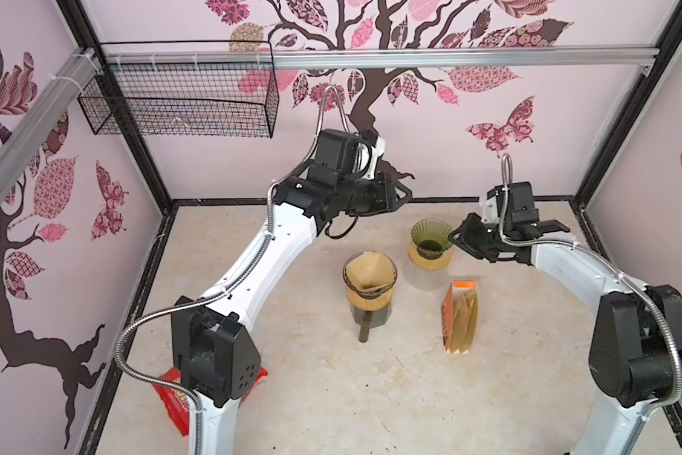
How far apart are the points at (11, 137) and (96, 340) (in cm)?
45.3
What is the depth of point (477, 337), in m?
0.939
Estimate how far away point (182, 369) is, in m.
0.547
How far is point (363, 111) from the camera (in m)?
1.079
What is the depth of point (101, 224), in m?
0.969
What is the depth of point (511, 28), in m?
0.918
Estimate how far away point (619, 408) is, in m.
0.546
